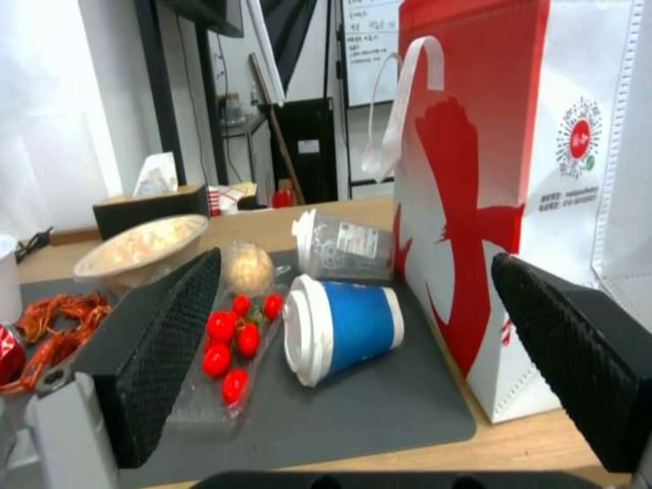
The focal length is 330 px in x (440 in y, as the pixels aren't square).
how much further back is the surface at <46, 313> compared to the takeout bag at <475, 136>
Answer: 0.222 m
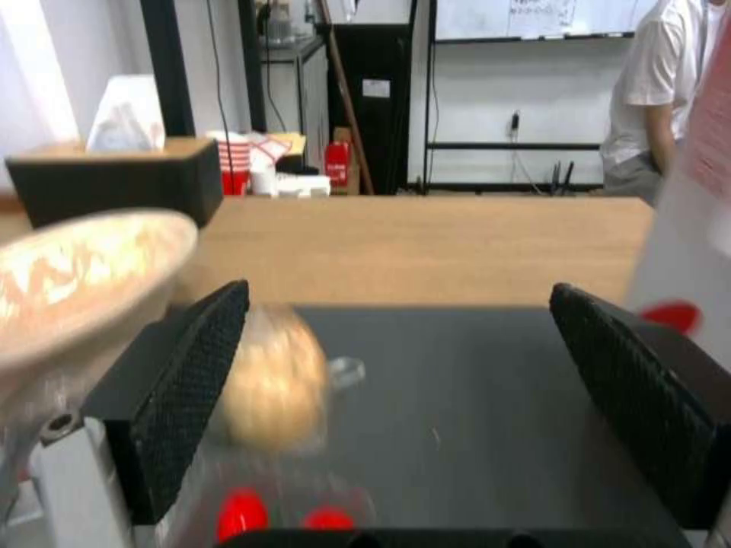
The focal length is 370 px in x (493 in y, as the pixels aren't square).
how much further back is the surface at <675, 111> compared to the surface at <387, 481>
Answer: 1.075 m
